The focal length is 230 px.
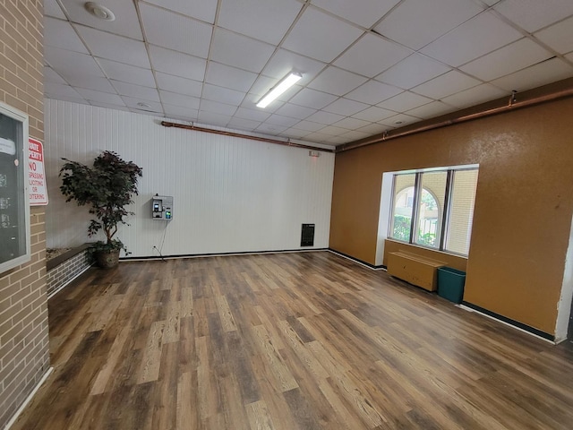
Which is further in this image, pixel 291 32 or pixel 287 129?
pixel 287 129

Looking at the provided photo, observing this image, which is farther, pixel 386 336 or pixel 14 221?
pixel 386 336

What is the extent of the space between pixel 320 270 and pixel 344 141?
10.9 ft

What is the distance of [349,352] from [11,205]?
280 centimetres

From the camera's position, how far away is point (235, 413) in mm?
1560

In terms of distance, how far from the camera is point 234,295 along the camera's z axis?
11.2 feet

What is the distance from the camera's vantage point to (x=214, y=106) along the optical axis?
3986 mm

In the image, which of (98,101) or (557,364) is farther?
(98,101)

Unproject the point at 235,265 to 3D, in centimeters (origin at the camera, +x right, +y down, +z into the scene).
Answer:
(-107, 106, 481)

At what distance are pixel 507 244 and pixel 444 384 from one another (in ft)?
7.20

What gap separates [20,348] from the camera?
146 cm

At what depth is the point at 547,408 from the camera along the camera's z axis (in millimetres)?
1742

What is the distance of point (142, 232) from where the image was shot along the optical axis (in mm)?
4801

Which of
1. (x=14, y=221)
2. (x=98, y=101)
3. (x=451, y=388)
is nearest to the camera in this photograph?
(x=14, y=221)

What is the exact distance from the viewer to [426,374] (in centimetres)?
202

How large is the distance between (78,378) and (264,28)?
325 centimetres

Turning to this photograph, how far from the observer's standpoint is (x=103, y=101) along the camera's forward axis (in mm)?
4031

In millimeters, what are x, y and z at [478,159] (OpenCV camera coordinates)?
(2797, -802, 3359)

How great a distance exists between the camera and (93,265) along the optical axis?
4.28m

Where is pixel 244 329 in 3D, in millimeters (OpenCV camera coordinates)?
(-461, 1264, 2555)

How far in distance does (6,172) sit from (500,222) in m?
4.84

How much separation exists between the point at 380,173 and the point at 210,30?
4.07 meters

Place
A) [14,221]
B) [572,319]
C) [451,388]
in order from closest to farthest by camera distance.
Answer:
[14,221]
[451,388]
[572,319]
